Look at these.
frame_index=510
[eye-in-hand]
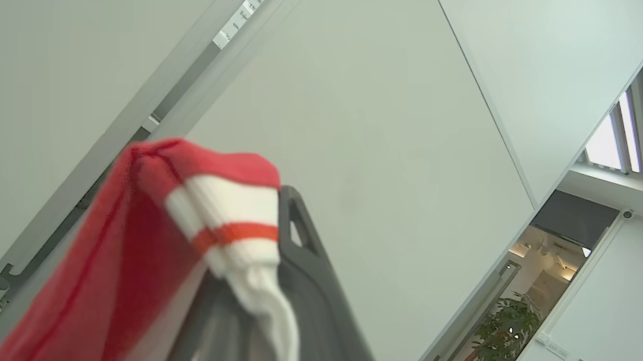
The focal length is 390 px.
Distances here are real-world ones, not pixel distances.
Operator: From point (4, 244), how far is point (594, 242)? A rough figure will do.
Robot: 369 centimetres
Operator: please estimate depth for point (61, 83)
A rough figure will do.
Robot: 41 centimetres
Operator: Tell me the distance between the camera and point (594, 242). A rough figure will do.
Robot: 320 centimetres
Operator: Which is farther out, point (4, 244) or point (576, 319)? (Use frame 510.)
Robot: point (576, 319)
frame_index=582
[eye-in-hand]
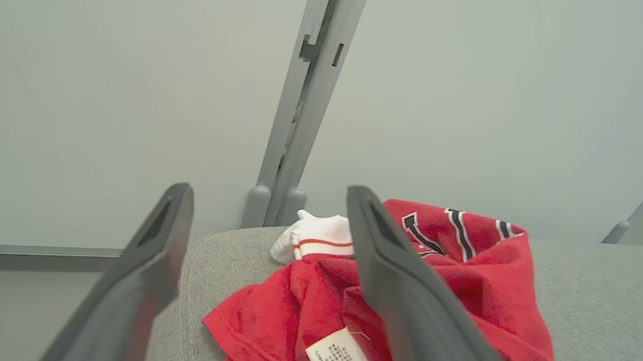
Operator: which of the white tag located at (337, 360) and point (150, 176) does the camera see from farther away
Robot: point (150, 176)
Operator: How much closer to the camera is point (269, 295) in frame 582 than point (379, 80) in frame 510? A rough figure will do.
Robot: 43 centimetres
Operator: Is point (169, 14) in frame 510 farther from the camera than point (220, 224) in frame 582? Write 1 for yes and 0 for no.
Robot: 0
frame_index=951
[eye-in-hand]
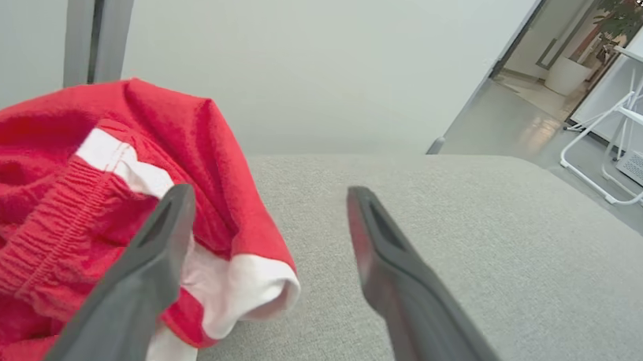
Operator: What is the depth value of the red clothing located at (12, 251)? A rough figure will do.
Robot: 12 centimetres
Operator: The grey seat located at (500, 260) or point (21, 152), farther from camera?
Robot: the grey seat located at (500, 260)
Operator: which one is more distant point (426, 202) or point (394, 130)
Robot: point (394, 130)
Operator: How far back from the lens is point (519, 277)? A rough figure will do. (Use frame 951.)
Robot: 45 centimetres
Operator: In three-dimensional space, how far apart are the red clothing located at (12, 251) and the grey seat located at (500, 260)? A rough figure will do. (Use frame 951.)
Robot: 46 centimetres
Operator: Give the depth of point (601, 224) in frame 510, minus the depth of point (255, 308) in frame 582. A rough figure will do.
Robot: 295 centimetres
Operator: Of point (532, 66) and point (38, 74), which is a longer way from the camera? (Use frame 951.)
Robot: point (532, 66)
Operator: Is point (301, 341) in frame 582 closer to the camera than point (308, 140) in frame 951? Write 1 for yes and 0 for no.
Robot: 1
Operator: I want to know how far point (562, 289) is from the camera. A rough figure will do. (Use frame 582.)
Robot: 44 centimetres
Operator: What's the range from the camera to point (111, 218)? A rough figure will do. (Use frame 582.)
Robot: 60 centimetres
